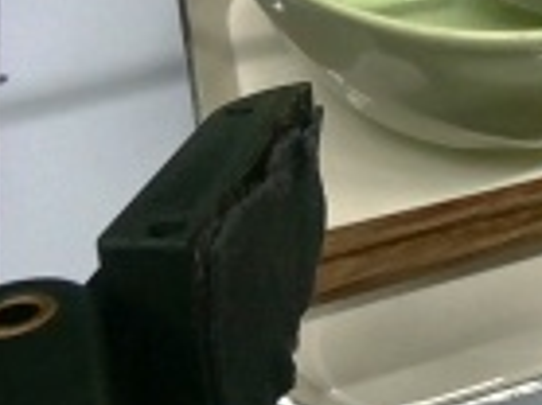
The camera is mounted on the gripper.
Estimate the distance from the camera to the spot at [76, 165]. -> 21.7cm
If you stretched a string from the spot at [76, 165] straight to the spot at [399, 255], how long would it be? -> 9.2cm
what depth is the spot at [72, 340] at -> 7.1cm
